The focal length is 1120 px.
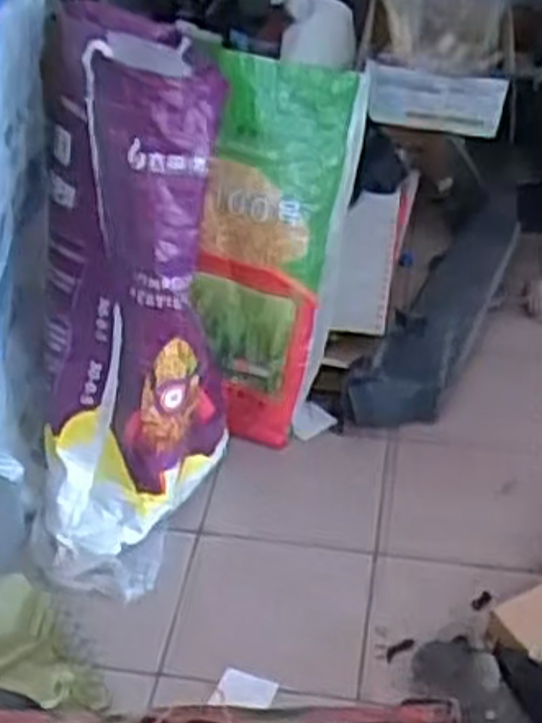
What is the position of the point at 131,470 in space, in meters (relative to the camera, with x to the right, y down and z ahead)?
(-0.218, 0.171, 1.745)

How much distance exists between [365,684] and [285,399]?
55.3 centimetres

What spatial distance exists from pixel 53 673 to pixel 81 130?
77.3 centimetres

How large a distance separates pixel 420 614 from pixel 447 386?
19.16 inches

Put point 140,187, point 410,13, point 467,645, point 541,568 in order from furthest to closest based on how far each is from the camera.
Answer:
1. point 410,13
2. point 541,568
3. point 467,645
4. point 140,187

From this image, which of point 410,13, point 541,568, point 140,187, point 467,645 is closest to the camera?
point 140,187

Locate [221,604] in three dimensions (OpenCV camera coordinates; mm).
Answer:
(-77, 383, 1742)

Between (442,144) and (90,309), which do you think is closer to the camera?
(90,309)

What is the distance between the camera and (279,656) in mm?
1679

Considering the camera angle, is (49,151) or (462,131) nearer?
(49,151)

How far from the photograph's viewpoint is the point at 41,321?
174.3 cm

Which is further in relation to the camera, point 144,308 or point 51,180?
point 51,180

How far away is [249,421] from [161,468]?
33.3 centimetres

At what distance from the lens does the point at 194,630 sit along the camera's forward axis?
169.9 cm

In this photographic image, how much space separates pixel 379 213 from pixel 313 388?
43.7 centimetres

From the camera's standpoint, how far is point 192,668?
166.3 cm

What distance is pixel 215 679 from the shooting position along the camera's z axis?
165.9 cm

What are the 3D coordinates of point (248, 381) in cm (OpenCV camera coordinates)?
(-4.1, 3.7, 198.8)

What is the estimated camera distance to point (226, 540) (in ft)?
6.049

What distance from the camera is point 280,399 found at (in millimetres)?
2018

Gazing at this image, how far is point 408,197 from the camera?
98.11 inches

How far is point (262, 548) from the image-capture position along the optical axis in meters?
1.841

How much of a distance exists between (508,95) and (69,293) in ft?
3.888
